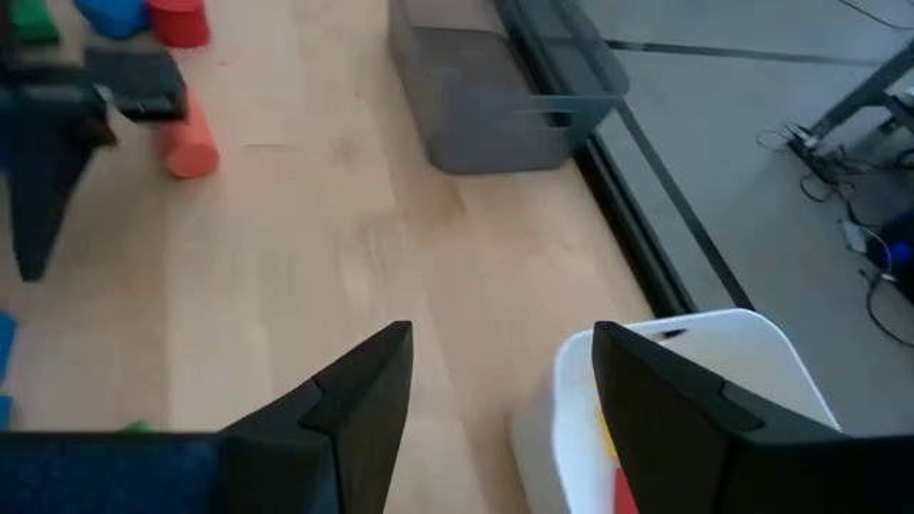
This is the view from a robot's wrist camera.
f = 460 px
In a 1x2 grid whose cells are indexed by decreasing x, which cell contains the red cylinder at (179,30), column 1 or column 0?
column 1

Which half of the photo would a careless crop have to discard to lose the red cylinder at (179,30), right or left?
left

